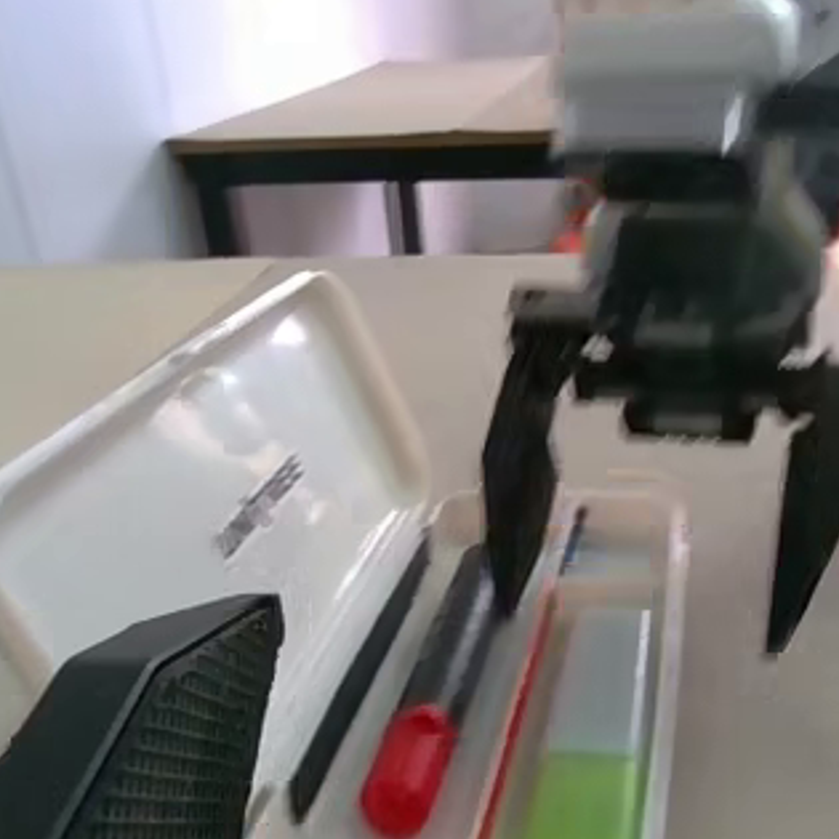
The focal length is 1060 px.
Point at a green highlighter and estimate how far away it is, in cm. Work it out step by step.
Pixel: (584, 808)
Edges: (544, 748), (643, 767)
Apparent size = √((643 − 544)² + (767 − 748)²) = 101 px
True size ≈ 2.3 cm
Distance = focal length × true size ÷ apparent size = 1060 × 2.3 ÷ 101 = 24.1 cm
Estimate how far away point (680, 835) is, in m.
0.234
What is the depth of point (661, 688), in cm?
26.0
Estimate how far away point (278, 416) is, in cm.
29.1
